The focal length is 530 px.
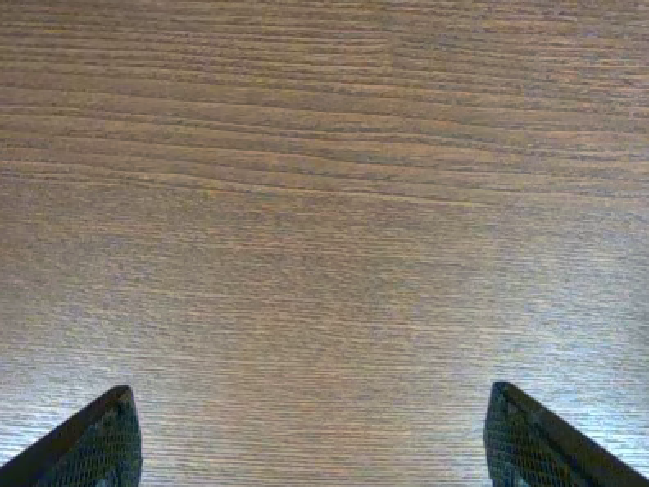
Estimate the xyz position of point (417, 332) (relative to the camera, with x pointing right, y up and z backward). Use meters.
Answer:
(0.039, -0.037, -0.228)

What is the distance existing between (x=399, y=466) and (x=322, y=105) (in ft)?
0.527

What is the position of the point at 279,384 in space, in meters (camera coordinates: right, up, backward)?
(-0.020, -0.062, -0.235)

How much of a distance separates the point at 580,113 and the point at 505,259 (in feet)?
0.211

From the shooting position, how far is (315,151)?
0.703ft

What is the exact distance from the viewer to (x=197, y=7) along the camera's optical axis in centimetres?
20.5

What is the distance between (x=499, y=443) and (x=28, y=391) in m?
0.225

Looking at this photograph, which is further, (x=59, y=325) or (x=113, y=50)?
(x=59, y=325)

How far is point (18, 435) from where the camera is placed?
24.5 cm

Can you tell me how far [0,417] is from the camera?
0.800 ft

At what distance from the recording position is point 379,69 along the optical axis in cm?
20.7

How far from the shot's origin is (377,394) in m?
0.234

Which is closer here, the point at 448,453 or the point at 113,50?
the point at 113,50

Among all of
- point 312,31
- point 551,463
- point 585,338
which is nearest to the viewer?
point 551,463

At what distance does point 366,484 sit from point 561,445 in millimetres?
191

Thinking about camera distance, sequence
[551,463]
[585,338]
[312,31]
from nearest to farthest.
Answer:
[551,463], [312,31], [585,338]

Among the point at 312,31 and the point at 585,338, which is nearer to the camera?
the point at 312,31

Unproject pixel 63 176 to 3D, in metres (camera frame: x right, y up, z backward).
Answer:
(-0.110, 0.028, -0.220)

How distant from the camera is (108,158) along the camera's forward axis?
0.218 m

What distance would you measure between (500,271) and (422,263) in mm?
33

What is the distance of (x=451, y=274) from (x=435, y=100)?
71mm

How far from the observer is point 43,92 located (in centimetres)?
21.4

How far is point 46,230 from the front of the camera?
0.739ft
